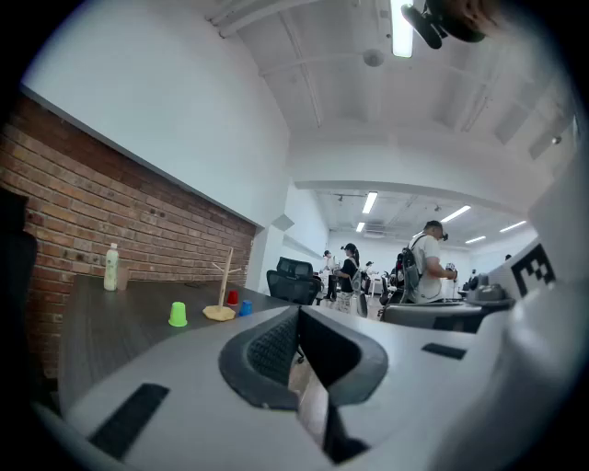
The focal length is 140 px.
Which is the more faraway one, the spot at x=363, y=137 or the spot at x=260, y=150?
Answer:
The spot at x=363, y=137
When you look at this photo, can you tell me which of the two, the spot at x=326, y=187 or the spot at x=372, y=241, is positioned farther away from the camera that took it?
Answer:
The spot at x=372, y=241
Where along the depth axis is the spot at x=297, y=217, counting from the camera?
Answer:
Around 2.65 m
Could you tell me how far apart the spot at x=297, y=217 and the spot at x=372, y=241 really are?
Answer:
Around 3.94 m
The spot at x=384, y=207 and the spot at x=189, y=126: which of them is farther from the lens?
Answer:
The spot at x=384, y=207
